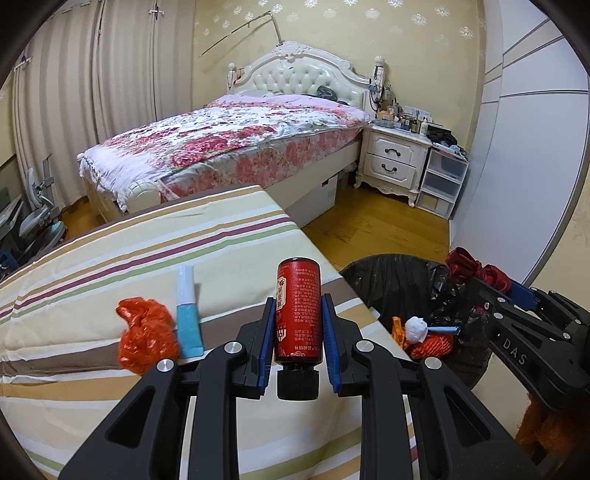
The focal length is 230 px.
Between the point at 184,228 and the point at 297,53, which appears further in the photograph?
the point at 297,53

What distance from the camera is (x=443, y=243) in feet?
4.344

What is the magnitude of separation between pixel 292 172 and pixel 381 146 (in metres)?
0.935

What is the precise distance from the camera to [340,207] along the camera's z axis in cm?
157.2

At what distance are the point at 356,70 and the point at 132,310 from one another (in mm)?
2305

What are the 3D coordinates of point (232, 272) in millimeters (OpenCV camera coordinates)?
(-70, 26, 234)

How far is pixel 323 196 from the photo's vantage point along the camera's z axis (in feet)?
4.604

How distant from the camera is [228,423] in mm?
43

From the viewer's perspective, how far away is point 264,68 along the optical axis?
6.244ft

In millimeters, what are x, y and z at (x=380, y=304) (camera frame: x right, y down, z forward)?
(140, 95, 359)

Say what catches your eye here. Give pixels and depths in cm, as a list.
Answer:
- turquoise-and-white tube (187,314): 18.1 cm
- tablecloth (148,244): 26.7 cm
- pink floral bedspread (229,140): 68.7 cm
- orange crumpled bag (146,334): 13.2 cm
- red bottle (298,310): 9.8 cm

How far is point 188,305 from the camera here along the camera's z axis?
0.186 meters

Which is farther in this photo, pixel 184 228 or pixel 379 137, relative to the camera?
pixel 379 137

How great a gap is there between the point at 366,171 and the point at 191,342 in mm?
1796

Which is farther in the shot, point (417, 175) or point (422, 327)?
point (417, 175)

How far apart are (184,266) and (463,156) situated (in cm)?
189.0

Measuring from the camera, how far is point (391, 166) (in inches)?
61.24

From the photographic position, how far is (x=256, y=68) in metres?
1.954
